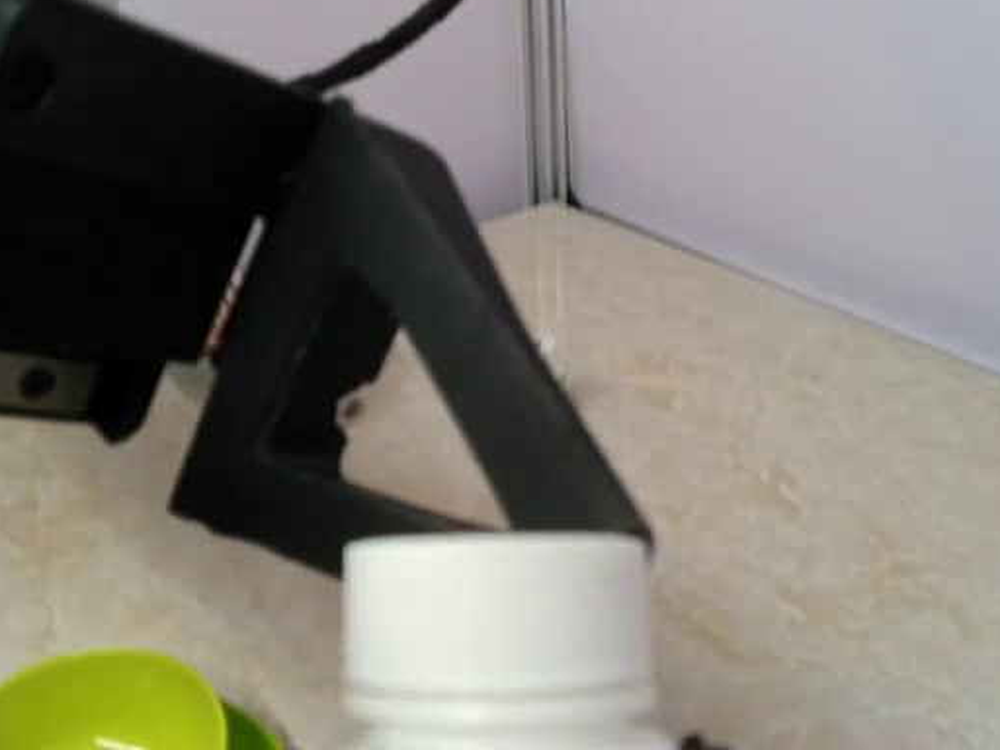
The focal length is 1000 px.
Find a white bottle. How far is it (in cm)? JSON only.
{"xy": [491, 641], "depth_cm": 7.6}
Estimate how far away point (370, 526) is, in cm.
12.6
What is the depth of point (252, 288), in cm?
14.8
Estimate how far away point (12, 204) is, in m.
0.12
